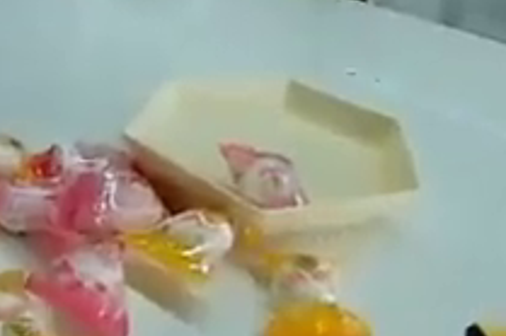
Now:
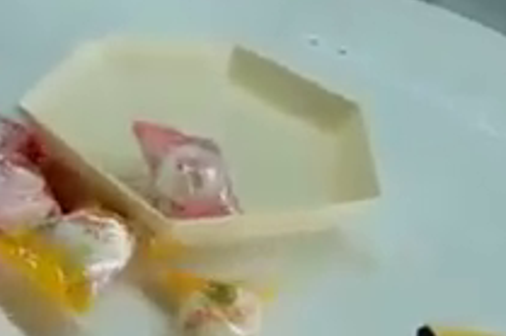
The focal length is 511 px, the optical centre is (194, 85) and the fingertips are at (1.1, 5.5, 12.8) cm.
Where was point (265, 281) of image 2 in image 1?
[336, 257]
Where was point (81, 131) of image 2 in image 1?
[179, 151]
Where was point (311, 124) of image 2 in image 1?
[359, 141]
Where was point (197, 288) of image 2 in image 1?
[286, 260]
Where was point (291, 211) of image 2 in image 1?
[350, 201]
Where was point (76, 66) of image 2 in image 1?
[161, 102]
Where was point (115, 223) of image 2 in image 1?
[219, 217]
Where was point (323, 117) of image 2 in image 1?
[368, 135]
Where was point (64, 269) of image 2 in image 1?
[184, 252]
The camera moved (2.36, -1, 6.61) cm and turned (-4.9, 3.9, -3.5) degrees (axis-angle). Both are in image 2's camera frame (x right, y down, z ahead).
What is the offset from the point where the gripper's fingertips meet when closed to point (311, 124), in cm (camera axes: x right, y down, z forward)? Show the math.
In image 1: (359, 141)
Lens distortion: too large to triangulate
Estimated depth ≈ 34.7 cm
Right of the camera = (x - centre x) · depth / focal length = (311 - 194) · 34.7 / 511 = 7.9 cm
Down from the camera = (y - centre y) · depth / focal length = (124 - 85) · 34.7 / 511 = 2.6 cm
From the fingertips = (right, down, depth) - fingertips = (7.9, 2.6, 34.7) - (1.1, 5.5, 12.8) = (6.8, -2.9, 21.9) cm
Would closing now pinch that exact spot? no
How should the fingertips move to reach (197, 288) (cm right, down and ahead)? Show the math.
In image 1: (286, 260)
Lens distortion: large, but it mostly cancels out here
Corrected for the turn = (286, 260) rotated by (4.9, -3.9, 3.5) degrees = (239, 215)
Parallax in y = 215 - 288 = -73 px
Pixels from centre = 215 - 85 = 130 px
Depth = (focal length · move down - pixels from centre · move ahead) / parallax = (511 · (-1) - 130 · 6.61) / (-73) = (-511 - 859.3) / (-73) = -1370.3 / (-73) = 18.8 cm
Right of the camera ≈ 0.1 cm
Down from the camera ≈ 7.9 cm
From the fingertips = (right, down, depth) - fingertips = (0.1, 7.9, 18.8) - (1.1, 5.5, 12.8) = (-1.0, 2.4, 6.0) cm
Would closing now pinch that exact spot? no
